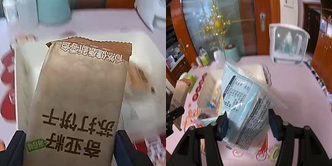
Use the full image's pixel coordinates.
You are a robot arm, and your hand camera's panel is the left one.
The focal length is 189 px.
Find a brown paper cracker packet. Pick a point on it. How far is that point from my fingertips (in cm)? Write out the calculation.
Where the fingertips would meet: at (67, 136), depth ≈ 13.1 cm
Brown paper cracker packet: at (77, 124), depth ≈ 11.0 cm
Forward = object depth - fingertip depth = 11.0 - 13.1 = -2.1 cm
Right of the fingertips ≈ 0.6 cm
Down from the fingertips ≈ -1.3 cm
Total distance = √(forward² + right² + down²) = √((-2.1)² + 0.6² + (-1.3)²) = 2.5 cm
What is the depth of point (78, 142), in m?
0.108
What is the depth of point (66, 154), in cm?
10.6
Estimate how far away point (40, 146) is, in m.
0.106
